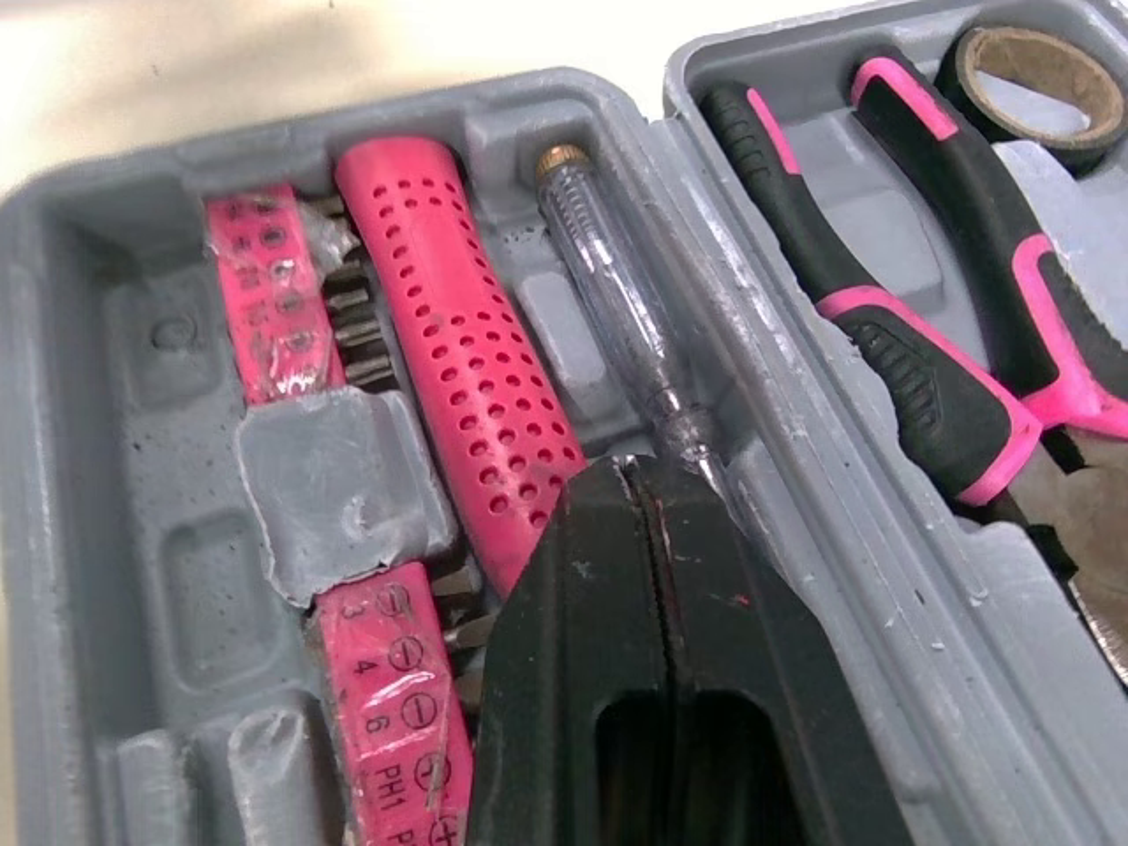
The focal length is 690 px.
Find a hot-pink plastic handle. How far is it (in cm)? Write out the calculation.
Location: (462, 379)
Edges: (411, 379), (526, 332)
Apparent size = sqrt((526 - 411)^2 + (379 - 332)^2) = 124 px
Real size ≈ 2.0 cm
Distance = focal length * real size / apparent size = 690 * 2.0 / 124 = 11.1 cm
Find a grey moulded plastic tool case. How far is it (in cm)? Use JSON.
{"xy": [177, 584], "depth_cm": 10.3}
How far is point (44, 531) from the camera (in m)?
0.098
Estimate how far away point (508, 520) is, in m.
0.100
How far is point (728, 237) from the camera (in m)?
0.125
